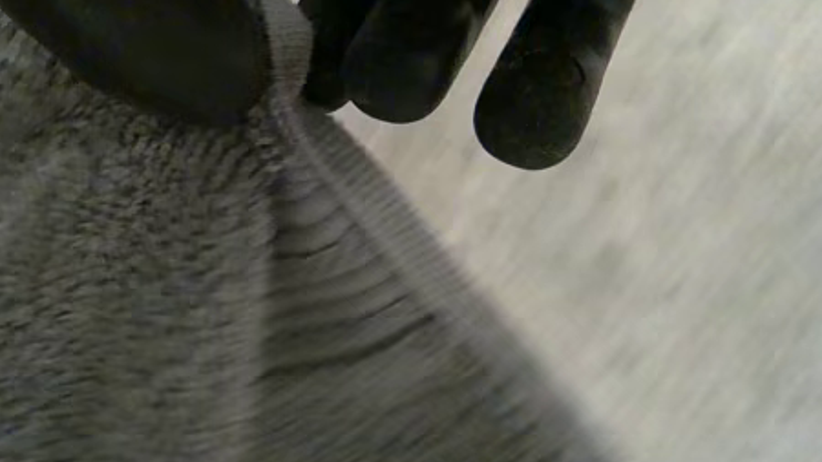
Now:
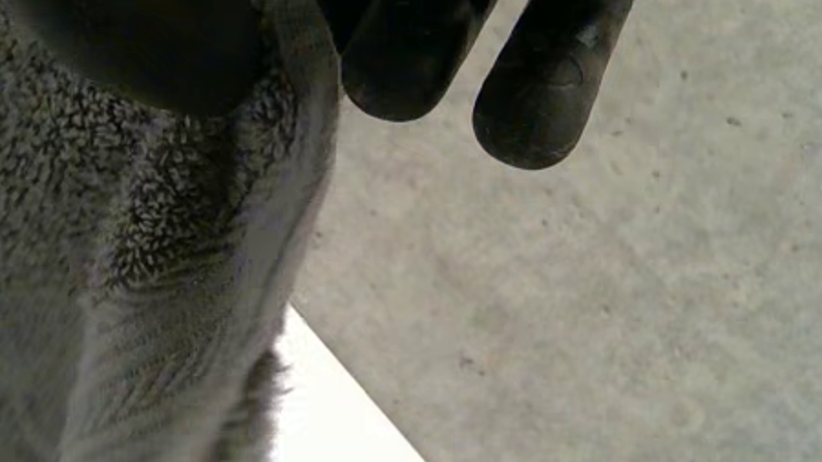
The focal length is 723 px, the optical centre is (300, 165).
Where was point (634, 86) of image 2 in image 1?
[809, 324]
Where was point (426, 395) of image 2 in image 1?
out of view
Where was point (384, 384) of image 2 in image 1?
out of view
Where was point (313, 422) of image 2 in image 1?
out of view
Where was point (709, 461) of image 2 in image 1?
out of view
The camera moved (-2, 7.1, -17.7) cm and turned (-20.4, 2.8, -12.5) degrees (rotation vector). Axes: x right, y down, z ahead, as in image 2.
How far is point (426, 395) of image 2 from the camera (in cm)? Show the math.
Match in image 1: out of view, so can't triangulate
Estimated depth ≈ 75.0 cm
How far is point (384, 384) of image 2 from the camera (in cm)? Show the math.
Match in image 1: out of view, so can't triangulate
Estimated depth ≈ 76.6 cm
